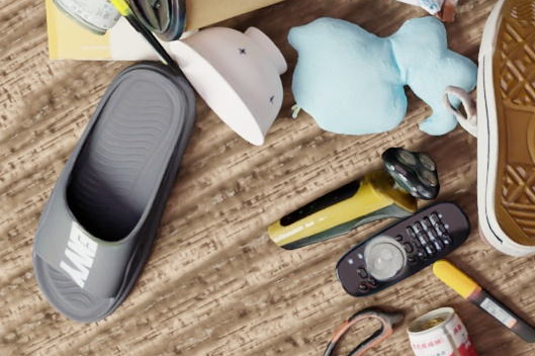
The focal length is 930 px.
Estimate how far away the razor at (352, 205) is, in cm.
85.3
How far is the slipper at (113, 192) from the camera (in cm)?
85.8
